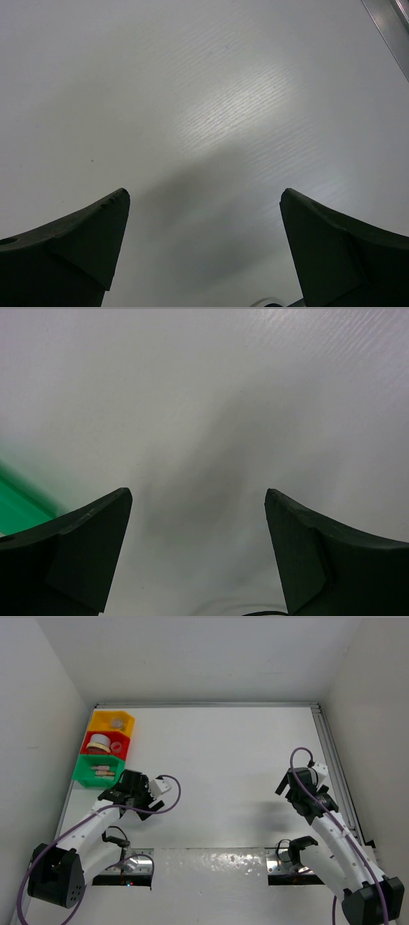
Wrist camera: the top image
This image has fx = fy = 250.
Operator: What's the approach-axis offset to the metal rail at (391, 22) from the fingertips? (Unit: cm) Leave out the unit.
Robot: 16.8
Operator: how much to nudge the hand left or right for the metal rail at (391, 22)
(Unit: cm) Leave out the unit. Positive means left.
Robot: -17.8
